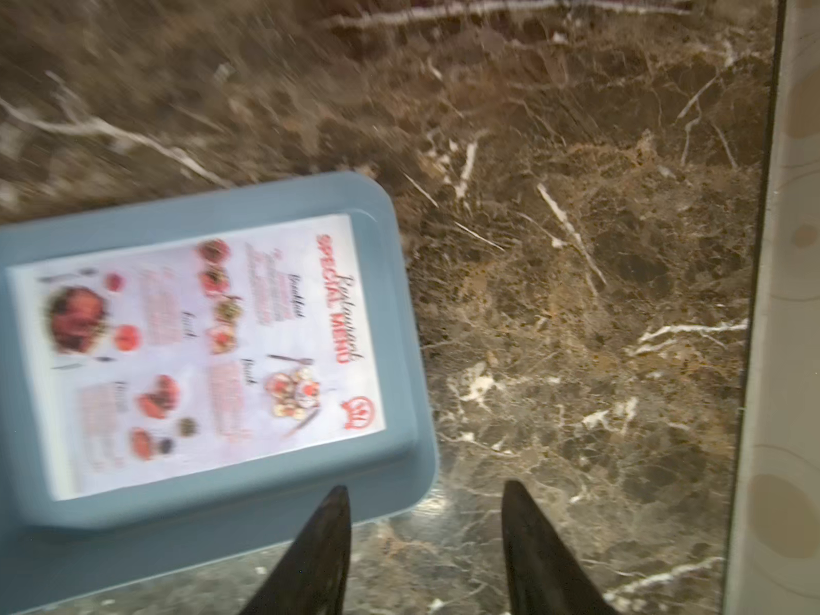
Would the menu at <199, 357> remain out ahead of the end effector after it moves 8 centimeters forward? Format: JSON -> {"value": true}
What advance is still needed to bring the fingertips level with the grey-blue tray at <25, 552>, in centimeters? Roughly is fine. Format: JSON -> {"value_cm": 6}
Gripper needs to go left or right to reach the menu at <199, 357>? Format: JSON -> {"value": "left"}
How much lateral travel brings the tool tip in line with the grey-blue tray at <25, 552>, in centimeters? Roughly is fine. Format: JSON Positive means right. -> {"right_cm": -25}
